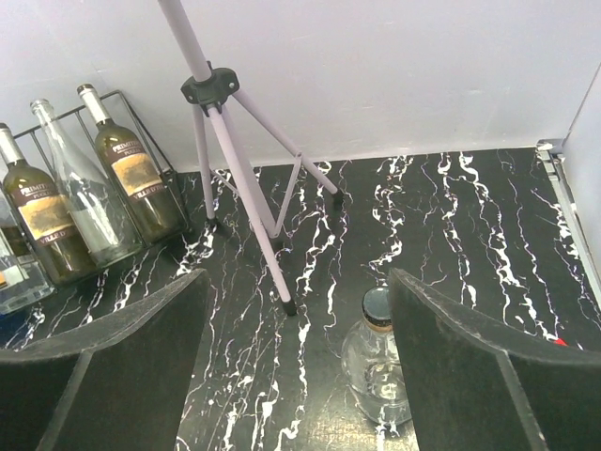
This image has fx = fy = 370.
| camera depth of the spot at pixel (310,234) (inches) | 24.6 |
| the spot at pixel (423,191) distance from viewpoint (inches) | 24.8 |
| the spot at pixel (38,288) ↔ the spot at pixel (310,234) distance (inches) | 19.0 |
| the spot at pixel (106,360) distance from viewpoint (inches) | 2.8 |
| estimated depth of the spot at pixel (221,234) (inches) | 26.2 |
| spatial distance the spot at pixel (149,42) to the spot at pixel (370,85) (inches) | 14.1 |
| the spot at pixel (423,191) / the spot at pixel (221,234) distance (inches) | 14.3 |
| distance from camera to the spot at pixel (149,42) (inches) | 22.8 |
